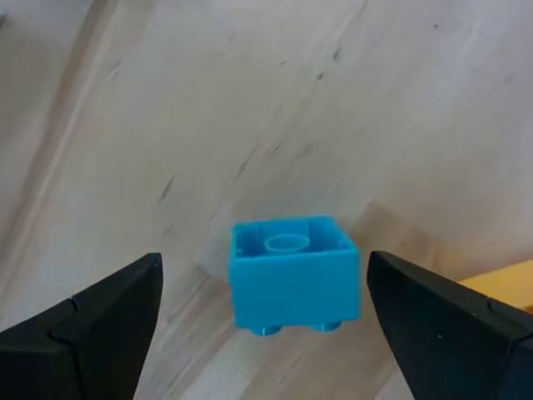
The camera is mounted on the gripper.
- breadth of the small blue block @ (296, 272): 31 millimeters.
- the small blue block @ (296, 272) z distance from camera: 87 millimeters.
